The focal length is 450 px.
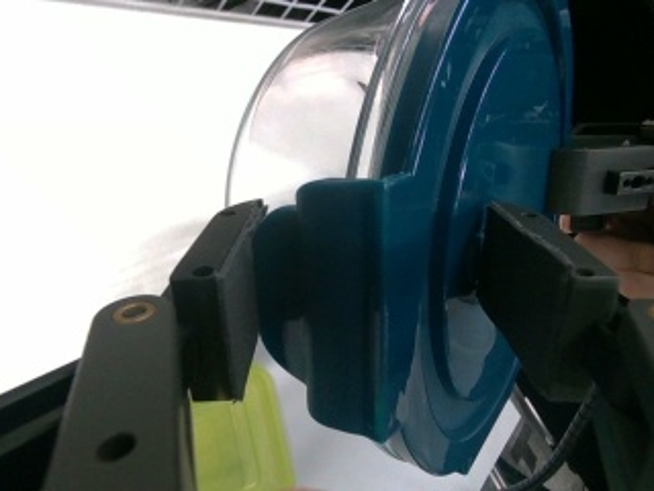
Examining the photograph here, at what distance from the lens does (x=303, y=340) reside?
0.098m

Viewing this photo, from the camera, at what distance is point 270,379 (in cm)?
34.5

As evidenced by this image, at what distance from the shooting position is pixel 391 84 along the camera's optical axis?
0.088m

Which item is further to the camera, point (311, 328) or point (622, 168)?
point (622, 168)

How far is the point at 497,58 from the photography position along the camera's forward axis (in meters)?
0.104

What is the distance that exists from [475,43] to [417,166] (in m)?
0.033

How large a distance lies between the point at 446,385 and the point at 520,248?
0.042 m

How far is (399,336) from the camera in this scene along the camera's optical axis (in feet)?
0.292

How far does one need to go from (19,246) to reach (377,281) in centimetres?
24.6

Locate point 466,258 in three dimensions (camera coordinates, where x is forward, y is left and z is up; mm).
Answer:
(106, -34, -3)

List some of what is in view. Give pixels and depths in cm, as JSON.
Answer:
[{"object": "blue side clip", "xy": [340, 307], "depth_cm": 8.7}]

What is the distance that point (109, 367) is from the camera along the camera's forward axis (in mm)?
62

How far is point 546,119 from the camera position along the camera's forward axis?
148 mm

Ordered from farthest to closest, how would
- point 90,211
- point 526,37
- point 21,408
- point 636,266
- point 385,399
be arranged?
point 90,211, point 636,266, point 526,37, point 385,399, point 21,408

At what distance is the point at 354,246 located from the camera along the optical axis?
8.2 cm

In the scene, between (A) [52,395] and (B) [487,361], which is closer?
(A) [52,395]

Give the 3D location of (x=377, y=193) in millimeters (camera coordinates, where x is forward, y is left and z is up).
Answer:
(78, -9, 9)
